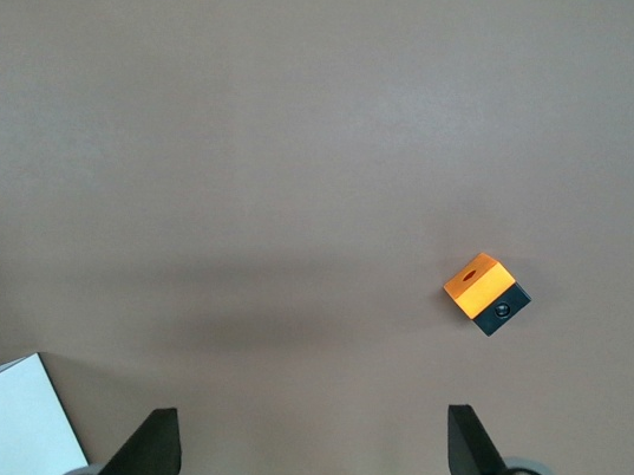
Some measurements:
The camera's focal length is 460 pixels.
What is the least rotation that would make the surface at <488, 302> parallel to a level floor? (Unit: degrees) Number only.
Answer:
1
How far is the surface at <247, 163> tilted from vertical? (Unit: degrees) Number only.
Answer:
90
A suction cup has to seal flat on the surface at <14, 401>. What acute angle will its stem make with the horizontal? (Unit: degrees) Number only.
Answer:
3
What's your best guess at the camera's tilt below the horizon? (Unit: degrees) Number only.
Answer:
81
